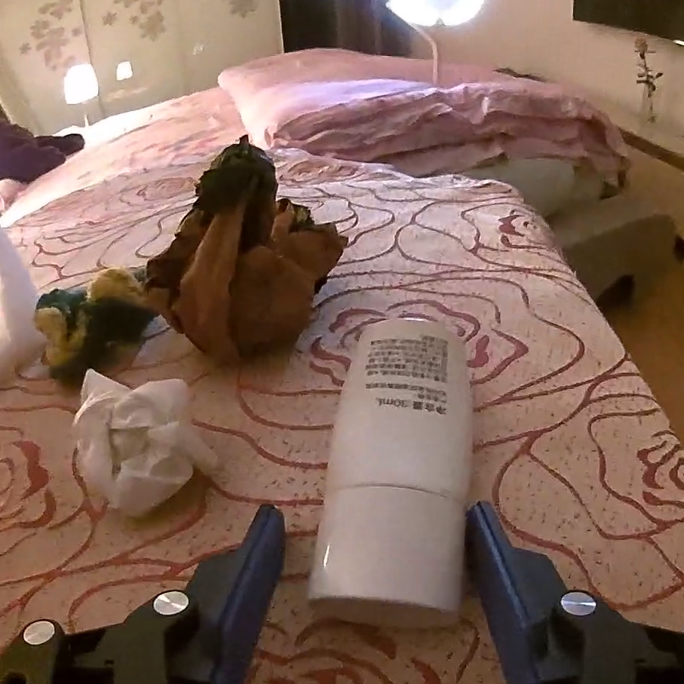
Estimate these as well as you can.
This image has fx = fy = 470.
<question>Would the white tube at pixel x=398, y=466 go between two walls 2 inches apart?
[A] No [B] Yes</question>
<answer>[B] Yes</answer>
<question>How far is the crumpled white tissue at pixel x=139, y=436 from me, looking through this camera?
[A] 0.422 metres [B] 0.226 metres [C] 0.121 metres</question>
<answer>[C] 0.121 metres</answer>
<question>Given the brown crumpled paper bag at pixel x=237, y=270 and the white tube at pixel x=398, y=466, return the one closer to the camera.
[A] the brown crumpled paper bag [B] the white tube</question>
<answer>[B] the white tube</answer>
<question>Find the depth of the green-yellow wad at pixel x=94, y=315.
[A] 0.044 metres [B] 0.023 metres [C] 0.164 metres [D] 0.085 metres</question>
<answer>[C] 0.164 metres</answer>
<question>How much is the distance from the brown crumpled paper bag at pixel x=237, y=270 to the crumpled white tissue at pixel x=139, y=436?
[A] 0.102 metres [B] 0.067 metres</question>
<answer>[B] 0.067 metres</answer>
